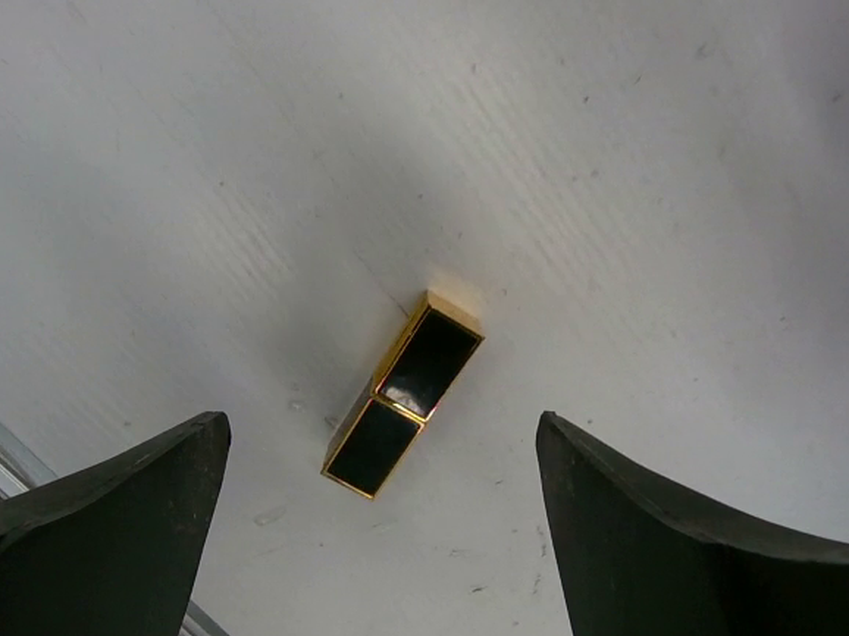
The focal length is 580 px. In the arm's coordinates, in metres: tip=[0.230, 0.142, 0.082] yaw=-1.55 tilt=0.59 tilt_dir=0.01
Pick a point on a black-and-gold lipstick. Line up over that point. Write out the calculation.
Black-and-gold lipstick: pixel (403, 394)
Going straight down, the gripper lands at: (387, 370)
Gap right in the picture ≈ 0.005 m
Gap up in the picture ≈ -0.008 m
Picture right, in the arm's axes = (cos(yaw), sin(yaw)) = (cos(-1.55), sin(-1.55)) = (0.021, -1.000)
Picture up, in the arm's axes = (-sin(yaw), cos(yaw)) = (1.000, 0.021)
Move = gap right × picture right + gap up × picture up = 0.005 × (0.021, -1.000) + (-0.008) × (1.000, 0.021) = (-0.008, -0.005) m
New position = tip + move = (0.230, 0.142) + (-0.008, -0.005) = (0.222, 0.137) m
Length of the move = √((-0.008)² + (-0.005)²) = 0.009 m
Lined up before moving (within 0.02 m)? 0.009 < 0.02, so yes
